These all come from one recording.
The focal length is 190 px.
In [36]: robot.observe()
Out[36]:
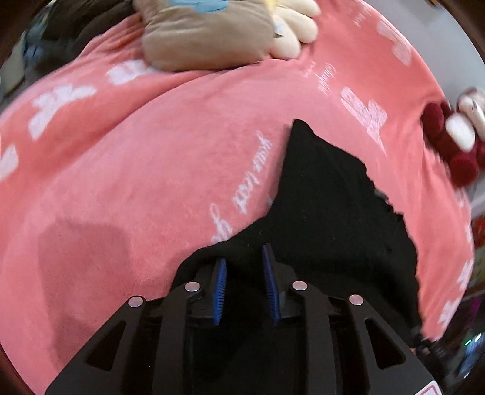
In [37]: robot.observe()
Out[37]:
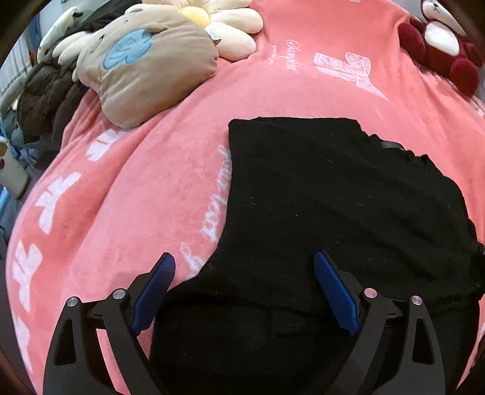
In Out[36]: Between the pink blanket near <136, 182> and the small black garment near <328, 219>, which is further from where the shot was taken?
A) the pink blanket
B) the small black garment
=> B) the small black garment
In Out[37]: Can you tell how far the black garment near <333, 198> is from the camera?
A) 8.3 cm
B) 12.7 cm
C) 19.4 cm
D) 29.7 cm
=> B) 12.7 cm
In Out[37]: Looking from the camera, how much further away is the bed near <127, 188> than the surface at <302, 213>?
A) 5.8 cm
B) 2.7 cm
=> A) 5.8 cm
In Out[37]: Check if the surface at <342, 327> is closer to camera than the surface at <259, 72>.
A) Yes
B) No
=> A) Yes
